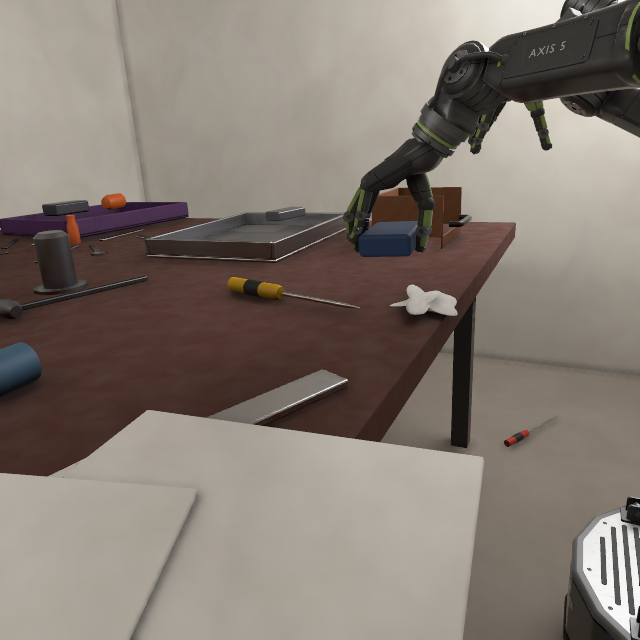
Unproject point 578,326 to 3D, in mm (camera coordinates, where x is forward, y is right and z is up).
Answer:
(2507, 1203, -30)

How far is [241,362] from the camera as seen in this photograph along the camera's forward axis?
763 mm

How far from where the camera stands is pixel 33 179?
8.763ft

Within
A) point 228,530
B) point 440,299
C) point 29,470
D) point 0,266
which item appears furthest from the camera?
point 0,266

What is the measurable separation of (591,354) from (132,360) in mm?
2322

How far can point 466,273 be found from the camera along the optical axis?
117.8 centimetres

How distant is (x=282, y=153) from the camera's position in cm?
287.5

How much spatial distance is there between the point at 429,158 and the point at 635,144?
200.1 cm

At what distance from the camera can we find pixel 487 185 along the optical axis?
2486mm

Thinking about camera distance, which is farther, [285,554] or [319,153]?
[319,153]

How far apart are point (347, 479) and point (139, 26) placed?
3.272 m

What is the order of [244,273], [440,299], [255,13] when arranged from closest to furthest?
1. [440,299]
2. [244,273]
3. [255,13]

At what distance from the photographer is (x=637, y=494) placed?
167.2 centimetres

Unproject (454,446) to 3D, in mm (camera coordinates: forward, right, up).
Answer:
(1982, 495, -466)

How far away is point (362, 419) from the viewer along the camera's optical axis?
0.590 metres

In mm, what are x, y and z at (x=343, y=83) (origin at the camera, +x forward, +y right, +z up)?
(2623, 114, 1152)

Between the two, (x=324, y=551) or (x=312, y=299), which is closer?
(x=324, y=551)

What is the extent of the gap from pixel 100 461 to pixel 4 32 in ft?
9.005

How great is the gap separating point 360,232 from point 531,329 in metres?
2.135

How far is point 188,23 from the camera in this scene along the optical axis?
287.5 cm

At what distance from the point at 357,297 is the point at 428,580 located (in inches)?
28.52

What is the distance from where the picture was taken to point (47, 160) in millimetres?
2731
